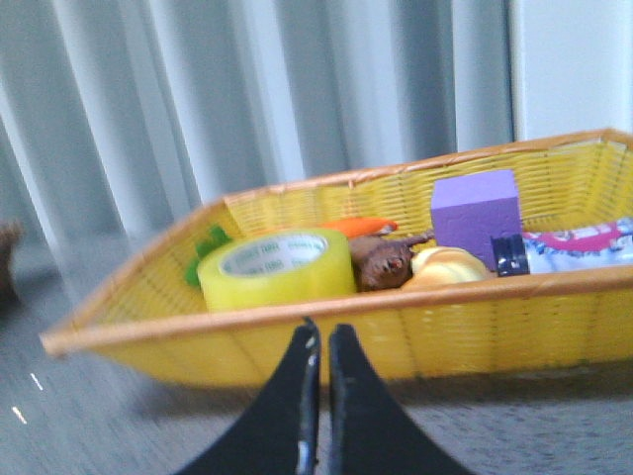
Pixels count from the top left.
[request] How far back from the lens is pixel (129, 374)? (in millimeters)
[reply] Depth: 353 mm.
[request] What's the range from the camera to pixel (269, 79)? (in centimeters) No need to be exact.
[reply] Approximately 65 cm.
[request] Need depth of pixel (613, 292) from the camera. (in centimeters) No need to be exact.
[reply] Around 21 cm.
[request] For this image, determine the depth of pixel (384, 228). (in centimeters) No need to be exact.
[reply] Roughly 44 cm.
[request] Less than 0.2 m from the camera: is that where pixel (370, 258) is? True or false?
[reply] false
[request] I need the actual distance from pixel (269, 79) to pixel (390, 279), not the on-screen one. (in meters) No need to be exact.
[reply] About 0.40 m apart.
